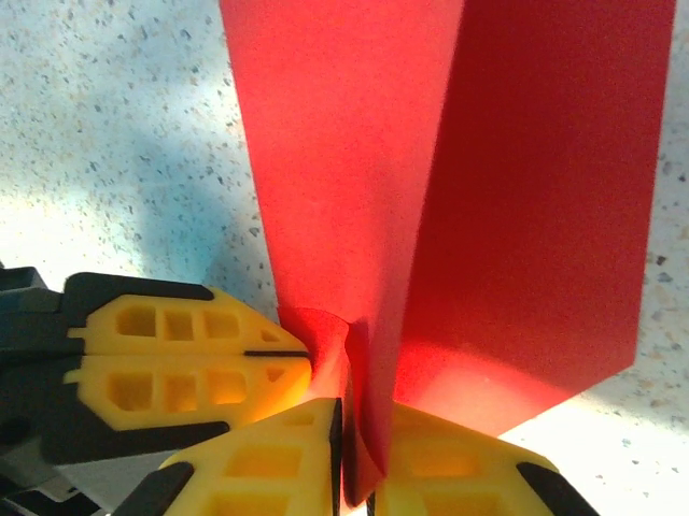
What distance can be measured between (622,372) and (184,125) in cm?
14.6

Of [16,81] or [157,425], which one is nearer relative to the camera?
[157,425]

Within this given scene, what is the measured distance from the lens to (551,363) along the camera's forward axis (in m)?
0.095

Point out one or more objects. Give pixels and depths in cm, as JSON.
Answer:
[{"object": "paper", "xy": [517, 214], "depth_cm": 8.8}]

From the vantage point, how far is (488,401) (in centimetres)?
10.4

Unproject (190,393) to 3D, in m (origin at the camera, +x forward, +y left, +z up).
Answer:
(0.110, 0.041, -0.035)

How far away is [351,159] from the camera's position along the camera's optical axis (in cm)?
11.0

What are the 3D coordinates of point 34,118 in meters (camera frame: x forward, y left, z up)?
(0.202, 0.151, 0.070)

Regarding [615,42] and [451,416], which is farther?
[451,416]

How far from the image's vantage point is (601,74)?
0.076 meters

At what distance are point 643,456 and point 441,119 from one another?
0.086 meters

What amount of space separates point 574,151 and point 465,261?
3.1 centimetres

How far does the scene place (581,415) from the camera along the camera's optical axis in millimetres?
96

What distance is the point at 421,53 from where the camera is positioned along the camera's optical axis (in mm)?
92

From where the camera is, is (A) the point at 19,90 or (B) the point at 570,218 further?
(A) the point at 19,90

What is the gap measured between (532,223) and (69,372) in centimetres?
10.9

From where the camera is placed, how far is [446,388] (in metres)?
0.106

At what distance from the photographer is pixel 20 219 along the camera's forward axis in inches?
9.61
